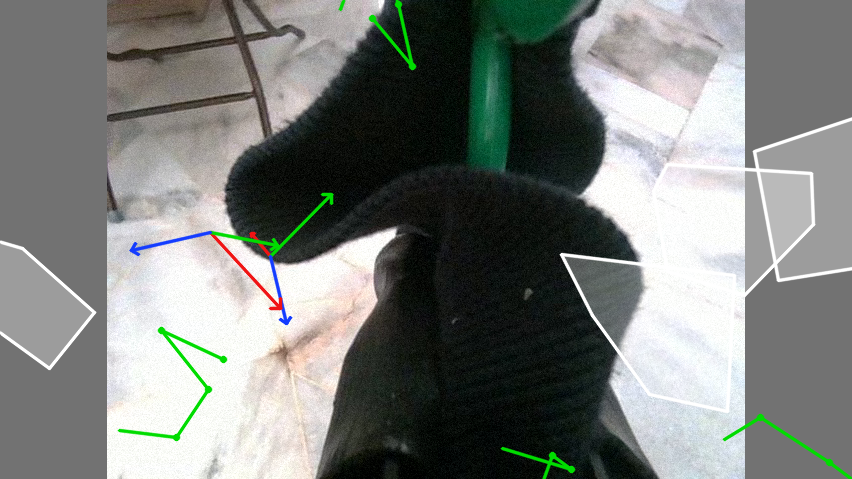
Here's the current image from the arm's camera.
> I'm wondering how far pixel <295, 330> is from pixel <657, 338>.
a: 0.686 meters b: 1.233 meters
a
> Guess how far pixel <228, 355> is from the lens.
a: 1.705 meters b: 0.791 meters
b
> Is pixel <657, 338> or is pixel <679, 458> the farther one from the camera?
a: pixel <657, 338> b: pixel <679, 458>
a
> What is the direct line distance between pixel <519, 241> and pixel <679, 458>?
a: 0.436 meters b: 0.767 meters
b
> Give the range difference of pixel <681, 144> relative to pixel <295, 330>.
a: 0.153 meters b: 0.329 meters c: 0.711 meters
a
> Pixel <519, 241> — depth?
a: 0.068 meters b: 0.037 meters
a
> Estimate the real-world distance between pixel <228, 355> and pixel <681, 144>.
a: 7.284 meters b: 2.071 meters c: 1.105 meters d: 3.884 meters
c
